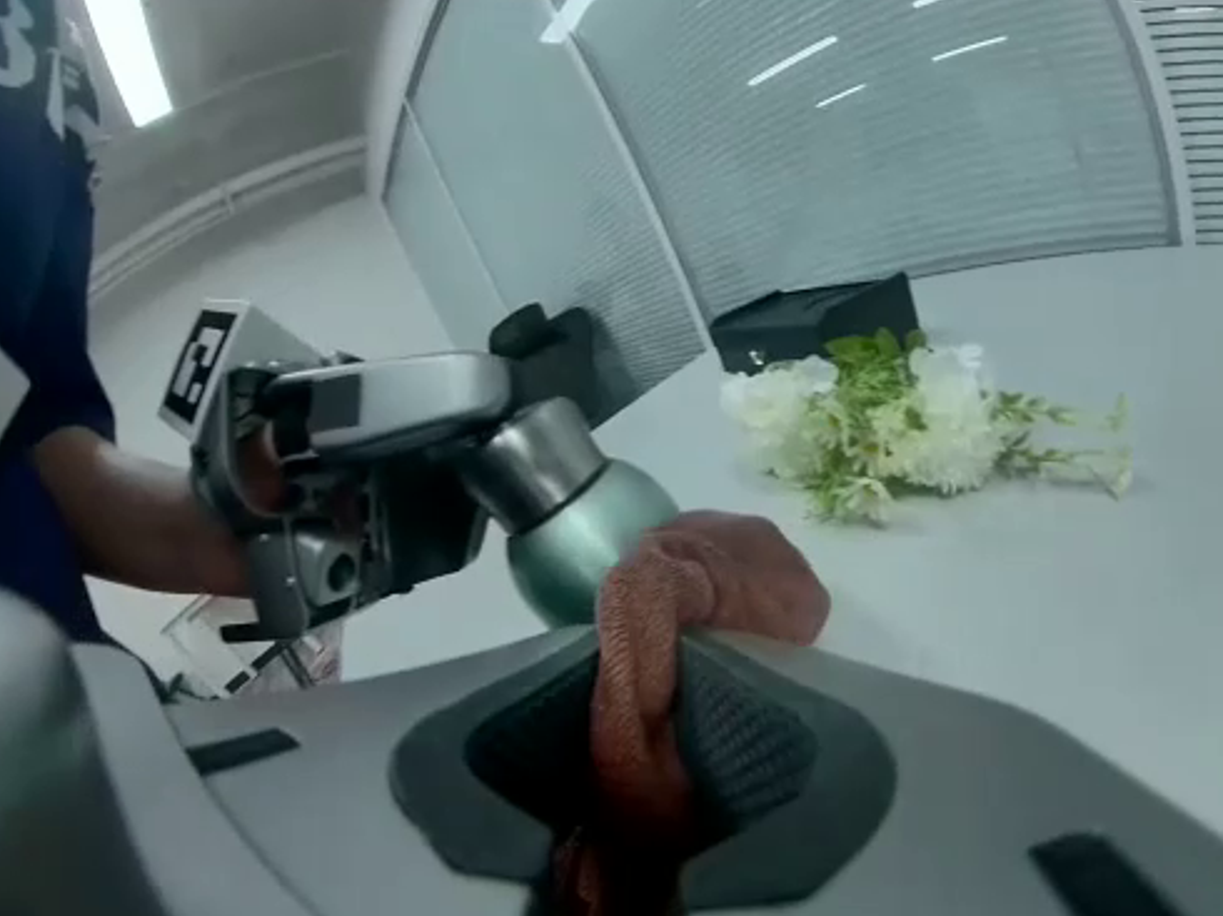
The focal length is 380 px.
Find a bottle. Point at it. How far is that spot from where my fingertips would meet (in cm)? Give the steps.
Where the fingertips would meet: at (620, 619), depth ≈ 10.7 cm
Bottle: at (570, 507), depth ≈ 12.7 cm
Ahead = object depth - fingertip depth = 12.7 - 10.7 = 2.0 cm
Right of the fingertips ≈ -1.8 cm
Down from the fingertips ≈ -3.0 cm
Straight-line distance = √(ahead² + right² + down²) = √(2.0² + (-1.8)² + (-3.0)²) = 4.0 cm
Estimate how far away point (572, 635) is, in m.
0.095
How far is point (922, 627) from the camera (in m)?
0.130
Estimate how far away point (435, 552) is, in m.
0.167
